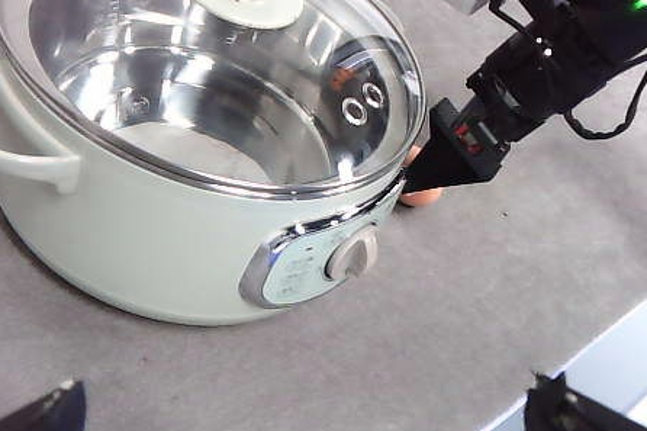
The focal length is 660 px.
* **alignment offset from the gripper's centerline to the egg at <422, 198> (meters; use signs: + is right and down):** [0.092, 0.063]
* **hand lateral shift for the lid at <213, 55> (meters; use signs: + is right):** -0.065
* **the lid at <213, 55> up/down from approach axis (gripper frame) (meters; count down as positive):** -0.050
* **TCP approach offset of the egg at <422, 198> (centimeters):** 40.8
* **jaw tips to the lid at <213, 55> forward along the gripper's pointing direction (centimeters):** 35.6
